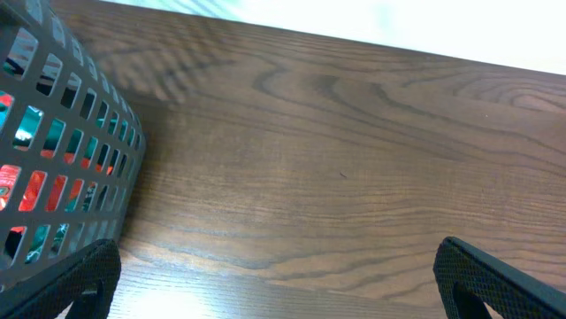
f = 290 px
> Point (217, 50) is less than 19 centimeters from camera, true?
No.
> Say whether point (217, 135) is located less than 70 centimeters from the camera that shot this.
Yes.
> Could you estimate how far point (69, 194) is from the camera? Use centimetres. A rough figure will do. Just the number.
22
